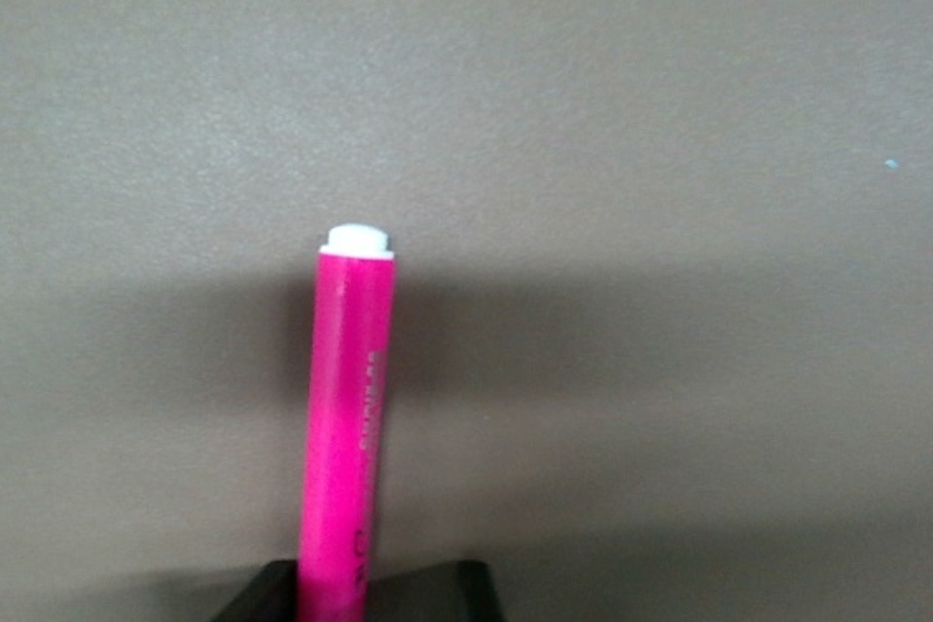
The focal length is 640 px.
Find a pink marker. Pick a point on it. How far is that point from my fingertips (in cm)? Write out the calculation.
Where the fingertips would meet: pixel (371, 595), depth ≈ 16.4 cm
Pink marker: pixel (349, 429), depth ≈ 13.2 cm
Forward = object depth - fingertip depth = 13.2 - 16.4 = -3.2 cm
Right of the fingertips ≈ -0.2 cm
Down from the fingertips ≈ -4.7 cm
Total distance = √(forward² + right² + down²) = √((-3.2)² + (-0.2)² + (-4.7)²) = 5.7 cm
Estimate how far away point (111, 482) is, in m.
0.14
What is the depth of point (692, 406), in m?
0.14
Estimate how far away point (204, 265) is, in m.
0.13
